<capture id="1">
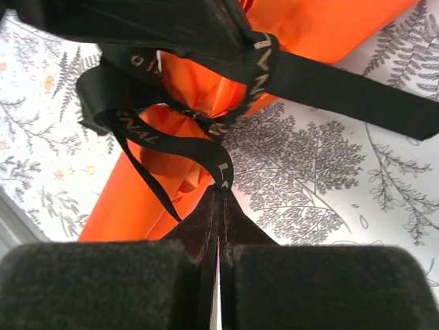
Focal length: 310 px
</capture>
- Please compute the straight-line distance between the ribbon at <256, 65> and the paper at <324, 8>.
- 6.0 cm
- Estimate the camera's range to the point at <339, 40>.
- 16.0 cm
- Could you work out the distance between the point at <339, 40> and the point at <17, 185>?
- 34.3 cm
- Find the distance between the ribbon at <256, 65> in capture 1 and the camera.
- 13.4 cm
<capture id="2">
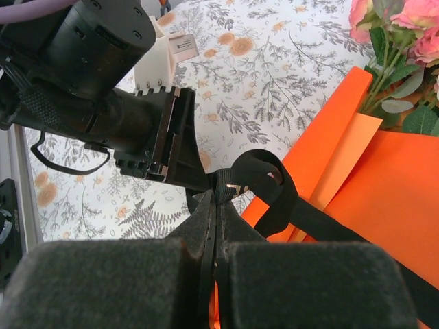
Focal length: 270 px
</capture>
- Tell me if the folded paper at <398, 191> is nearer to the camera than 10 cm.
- no
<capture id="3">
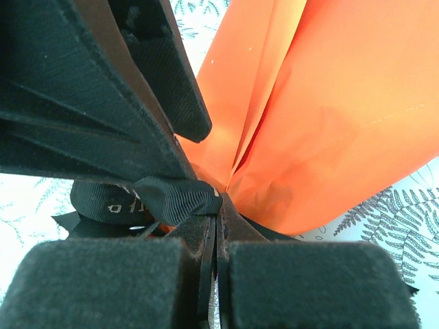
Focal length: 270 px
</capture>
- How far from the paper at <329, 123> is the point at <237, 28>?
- 10.6 cm
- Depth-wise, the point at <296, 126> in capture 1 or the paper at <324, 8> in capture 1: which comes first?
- the paper at <324, 8> in capture 1
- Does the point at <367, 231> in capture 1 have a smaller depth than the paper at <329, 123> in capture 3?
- no
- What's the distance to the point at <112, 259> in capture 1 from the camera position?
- 3.4 cm
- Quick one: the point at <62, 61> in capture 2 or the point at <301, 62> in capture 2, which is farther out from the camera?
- the point at <301, 62> in capture 2
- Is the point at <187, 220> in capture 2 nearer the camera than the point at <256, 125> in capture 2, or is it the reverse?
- the point at <187, 220> in capture 2
